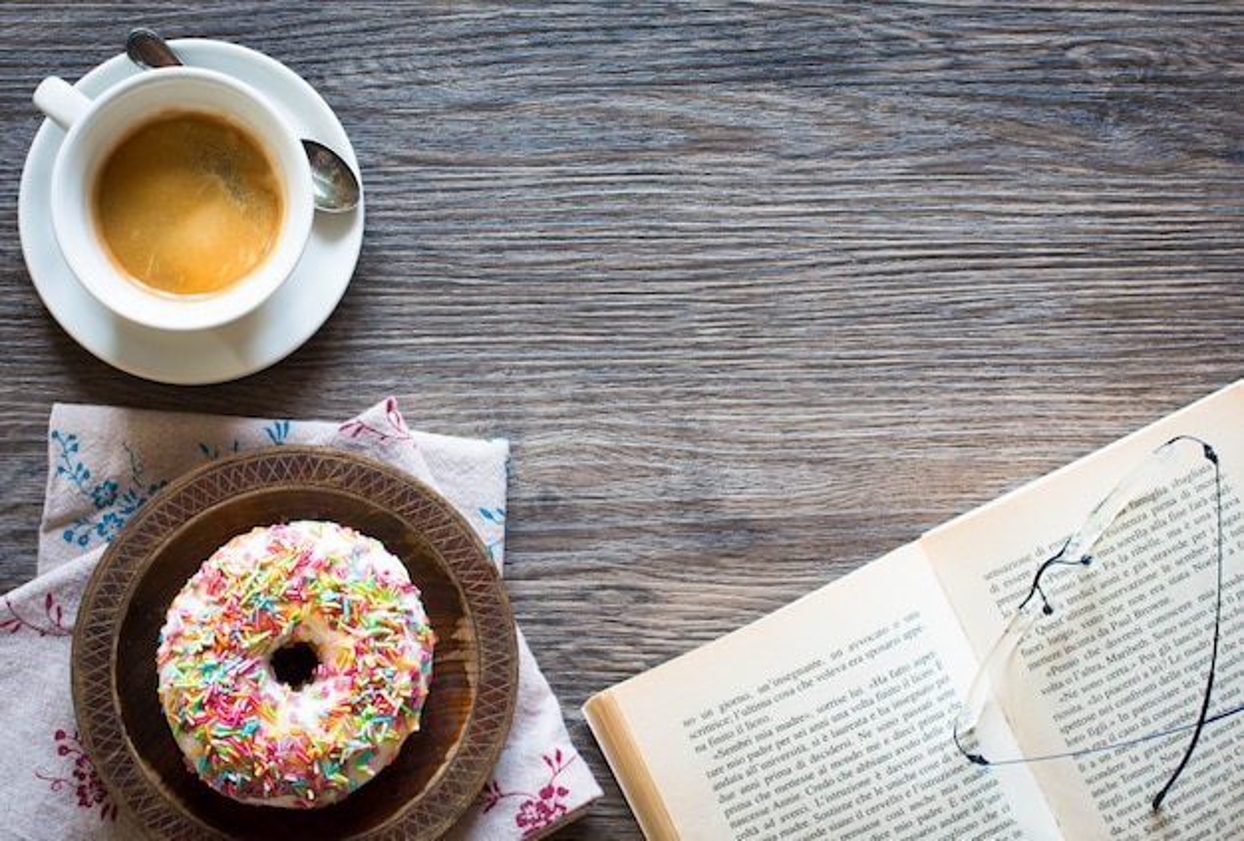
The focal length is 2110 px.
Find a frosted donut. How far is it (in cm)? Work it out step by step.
Pixel: (295, 665)
Edges: (227, 796), (360, 535)
Apparent size = √((360 - 227)² + (796 - 535)²) = 293 px
True size ≈ 9.4 cm
Distance = focal length × true size / apparent size = 2110 × 9.4 / 293 = 67.7 cm
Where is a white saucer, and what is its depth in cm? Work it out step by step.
Pixel: (229, 338)
Edges: (70, 335), (348, 140)
Apparent size = √((348 - 70)² + (335 - 140)²) = 340 px
True size ≈ 11.4 cm
Distance = focal length × true size / apparent size = 2110 × 11.4 / 340 = 70.7 cm
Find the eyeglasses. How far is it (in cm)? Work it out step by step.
Pixel: (1117, 627)
Edges: (1026, 762), (1217, 456)
Apparent size = √((1217 - 1026)² + (762 - 456)²) = 361 px
True size ≈ 12.7 cm
Distance = focal length × true size / apparent size = 2110 × 12.7 / 361 = 74.2 cm
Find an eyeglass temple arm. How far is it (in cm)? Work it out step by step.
Pixel: (1215, 647)
Edges: (1155, 810), (1215, 452)
Apparent size = √((1215 - 1155)² + (810 - 452)²) = 363 px
True size ≈ 12.8 cm
Distance = focal length × true size / apparent size = 2110 × 12.8 / 363 = 74.4 cm
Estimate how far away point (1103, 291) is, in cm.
75.2
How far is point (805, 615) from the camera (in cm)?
73.3
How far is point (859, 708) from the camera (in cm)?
73.7
